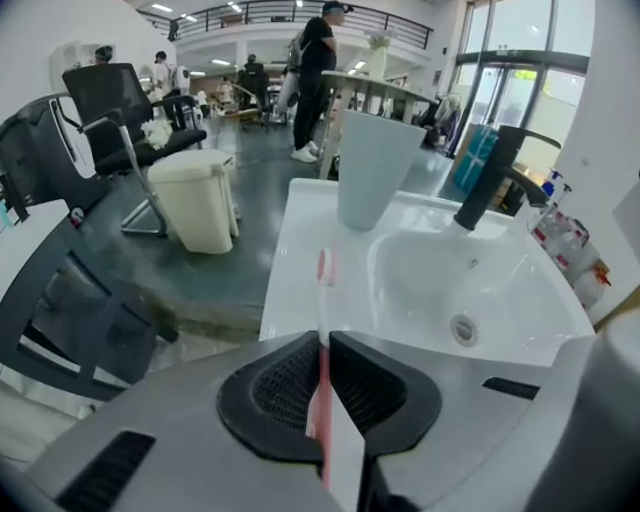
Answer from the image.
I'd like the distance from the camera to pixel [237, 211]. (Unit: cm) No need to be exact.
around 88 cm
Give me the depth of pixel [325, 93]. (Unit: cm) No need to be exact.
around 124 cm
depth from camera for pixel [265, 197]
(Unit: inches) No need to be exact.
around 43 in
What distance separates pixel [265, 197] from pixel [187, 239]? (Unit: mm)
around 581 mm
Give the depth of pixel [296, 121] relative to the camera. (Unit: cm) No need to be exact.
around 140 cm
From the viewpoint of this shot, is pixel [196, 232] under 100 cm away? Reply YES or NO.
YES
